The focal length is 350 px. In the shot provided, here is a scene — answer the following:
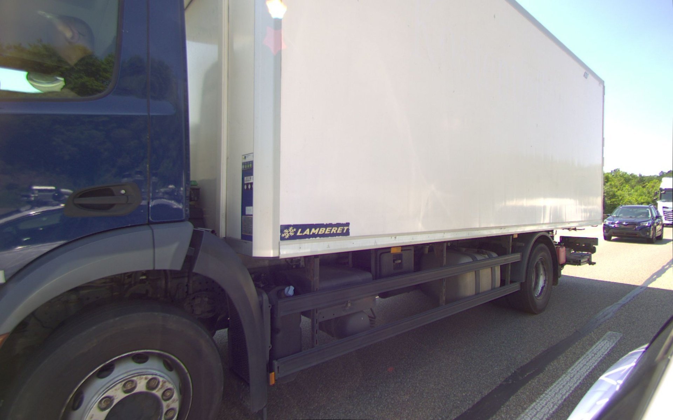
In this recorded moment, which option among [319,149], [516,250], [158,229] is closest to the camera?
[158,229]

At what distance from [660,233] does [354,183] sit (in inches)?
783

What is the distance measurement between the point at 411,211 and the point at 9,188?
2547 millimetres

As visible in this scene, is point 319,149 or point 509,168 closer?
point 319,149

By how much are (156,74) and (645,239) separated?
2145 cm

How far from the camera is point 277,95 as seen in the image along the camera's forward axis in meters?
2.17

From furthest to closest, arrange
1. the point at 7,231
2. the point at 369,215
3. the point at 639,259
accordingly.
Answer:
the point at 639,259 > the point at 369,215 > the point at 7,231

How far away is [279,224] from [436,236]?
158cm

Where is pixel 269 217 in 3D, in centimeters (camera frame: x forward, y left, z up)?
(222, 40, -7)

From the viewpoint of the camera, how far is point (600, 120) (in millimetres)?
6547

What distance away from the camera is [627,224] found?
1562 centimetres

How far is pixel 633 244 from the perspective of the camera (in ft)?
46.8

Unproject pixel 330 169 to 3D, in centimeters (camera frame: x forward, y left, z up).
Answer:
(242, 1, 25)

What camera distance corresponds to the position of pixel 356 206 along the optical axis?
2573 millimetres

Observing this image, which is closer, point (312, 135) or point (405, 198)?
point (312, 135)

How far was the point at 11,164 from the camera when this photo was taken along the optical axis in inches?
57.3

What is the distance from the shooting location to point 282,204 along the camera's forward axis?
217cm

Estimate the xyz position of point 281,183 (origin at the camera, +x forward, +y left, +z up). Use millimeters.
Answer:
(2185, 313, 133)

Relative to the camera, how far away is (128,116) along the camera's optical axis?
1.73 m

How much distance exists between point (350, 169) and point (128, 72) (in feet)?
4.83

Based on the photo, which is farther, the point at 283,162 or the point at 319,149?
the point at 319,149

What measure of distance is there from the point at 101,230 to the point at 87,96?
2.26 feet

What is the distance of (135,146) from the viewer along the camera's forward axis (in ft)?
5.73
